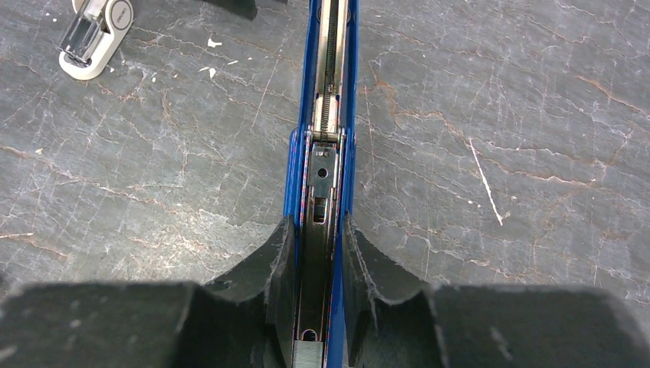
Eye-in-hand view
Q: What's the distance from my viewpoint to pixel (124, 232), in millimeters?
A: It's about 216 millimeters away.
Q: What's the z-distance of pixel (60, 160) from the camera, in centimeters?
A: Close to 22.4 centimeters.
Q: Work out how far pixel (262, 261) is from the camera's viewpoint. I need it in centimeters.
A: Close to 9.2 centimeters.
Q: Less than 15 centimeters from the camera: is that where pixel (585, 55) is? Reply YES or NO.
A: NO
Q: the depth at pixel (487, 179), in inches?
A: I'd estimate 9.7 inches.
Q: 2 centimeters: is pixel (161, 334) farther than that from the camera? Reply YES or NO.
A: YES
